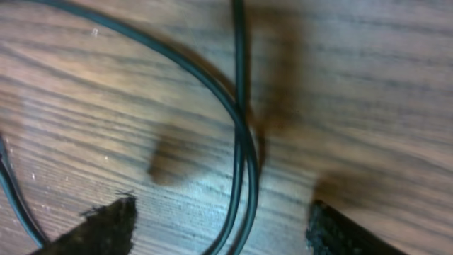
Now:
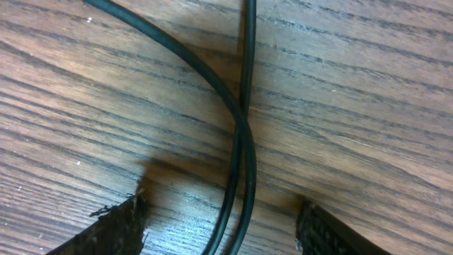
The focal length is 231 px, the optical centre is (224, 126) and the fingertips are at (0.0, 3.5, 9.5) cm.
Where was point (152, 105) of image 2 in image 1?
[159, 106]
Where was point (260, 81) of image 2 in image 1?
[258, 75]
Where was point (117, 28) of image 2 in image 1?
[119, 36]
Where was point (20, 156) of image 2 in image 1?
[62, 153]
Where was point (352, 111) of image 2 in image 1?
[362, 101]
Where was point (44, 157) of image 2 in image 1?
[80, 153]
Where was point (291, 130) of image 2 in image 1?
[294, 123]
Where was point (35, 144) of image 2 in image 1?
[71, 143]
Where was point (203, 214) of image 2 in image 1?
[215, 201]
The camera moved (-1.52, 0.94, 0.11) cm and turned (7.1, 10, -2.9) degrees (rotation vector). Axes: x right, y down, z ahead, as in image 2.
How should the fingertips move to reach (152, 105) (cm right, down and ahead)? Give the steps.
Same point in image 1: (159, 106)
Lens distortion: small
Without the rotation = (159, 106) rotated by (-7.1, -10, 2.9) degrees = (114, 130)
Parallax in x = 114 - 152 = -38 px
Pixels from centre = 114 - 224 = -110 px
Depth = (focal length · move right - pixels from centre · move ahead) / parallax = (231 · (-1.52) - (-110) · 0.11) / (-38) = (-351.12 - (-12.1)) / (-38) = -339.02 / (-38) = 8.9 cm
Right of the camera = (x - centre x) · depth / focal length = (152 - 224) · 8.9 / 231 = -2.8 cm
Down from the camera = (y - centre y) · depth / focal length = (105 - 126) · 8.9 / 231 = -0.8 cm
Offset = (right, down, depth) - fingertips = (-2.8, -0.8, 8.9) - (0.0, 3.5, 9.5) = (-2.8, -4.3, -0.6) cm
If I closed now, would that point be between the fingertips? no
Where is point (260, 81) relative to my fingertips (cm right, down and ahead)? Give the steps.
Same point in image 1: (258, 75)
Lens distortion: small
Without the rotation = (258, 75) rotated by (-7.1, -10, 2.9) degrees = (219, 106)
Parallax in x = 219 - 260 = -41 px
Pixels from centre = 219 - 224 = -5 px
Depth = (focal length · move right - pixels from centre · move ahead) / parallax = (231 · (-1.52) - (-5) · 0.11) / (-41) = (-351.12 - (-0.55)) / (-41) = -350.57 / (-41) = 8.6 cm
Right of the camera = (x - centre x) · depth / focal length = (260 - 224) · 8.6 / 231 = 1.3 cm
Down from the camera = (y - centre y) · depth / focal length = (81 - 126) · 8.6 / 231 = -1.7 cm
Offset = (right, down, depth) - fingertips = (1.3, -1.7, 8.6) - (0.0, 3.5, 9.5) = (1.3, -5.2, -0.9) cm
If I closed now, would that point be between the fingertips? no
